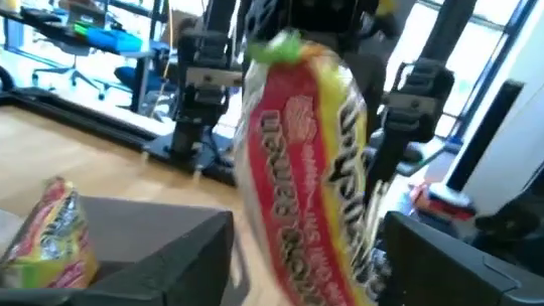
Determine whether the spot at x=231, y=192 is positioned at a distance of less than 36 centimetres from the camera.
nope
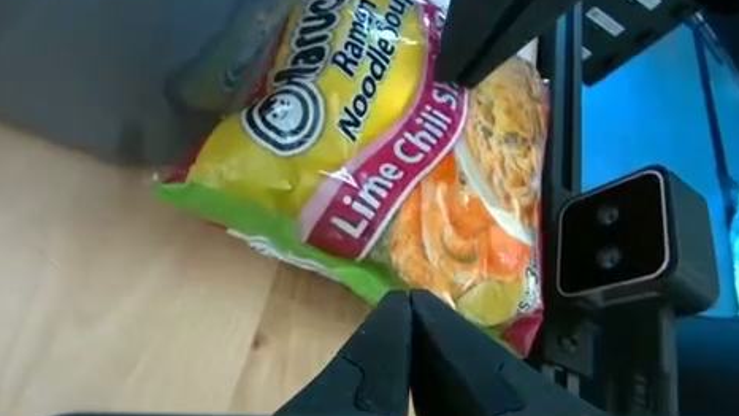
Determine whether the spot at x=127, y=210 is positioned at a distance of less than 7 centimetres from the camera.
nope
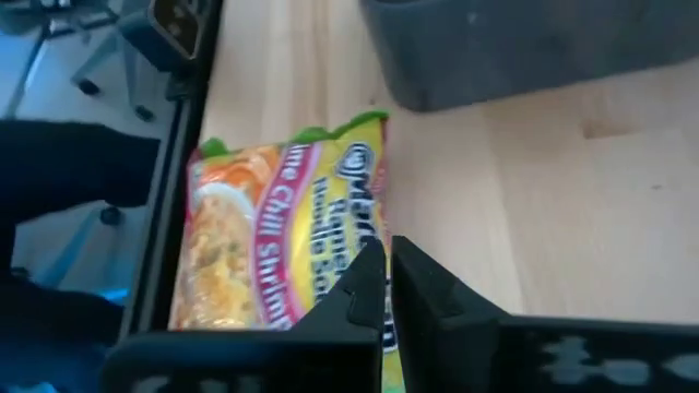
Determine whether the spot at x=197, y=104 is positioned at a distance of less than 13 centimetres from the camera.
nope
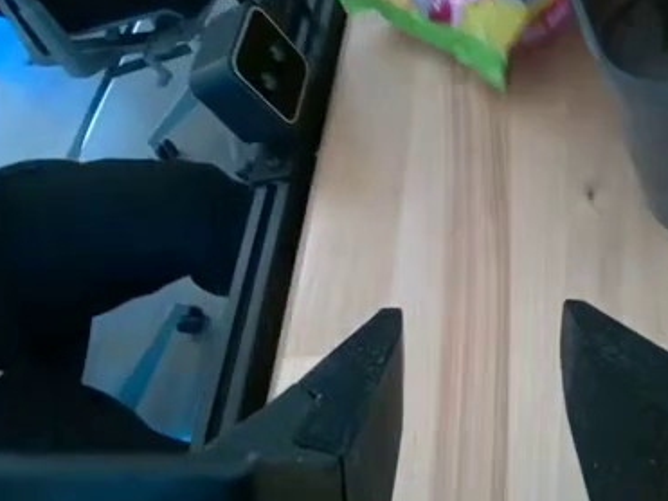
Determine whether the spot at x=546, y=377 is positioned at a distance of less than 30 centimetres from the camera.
yep
